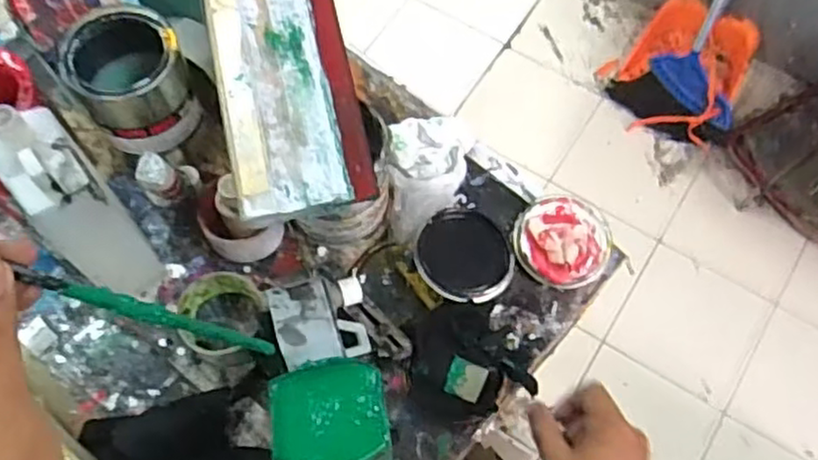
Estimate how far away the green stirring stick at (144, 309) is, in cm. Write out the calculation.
Edge pixels: (14, 272), (273, 353)
Actual span: about 14.4 cm
Span in pixels = sqrt((273 - 14)^2 + (353 - 272)^2) = 271 px
Focal length: about 690 px
Distance from the camera = focal length * actual span / span in pixels = 690 * 14.4 / 271 = 36.7 cm
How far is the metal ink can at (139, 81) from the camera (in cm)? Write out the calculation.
Edge pixels: (88, 16), (190, 138)
Actual span: about 15.8 cm
Span in pixels = sqrt((190 - 88)^2 + (138 - 16)^2) = 159 px
Distance from the camera = focal length * actual span / span in pixels = 690 * 15.8 / 159 = 68.6 cm
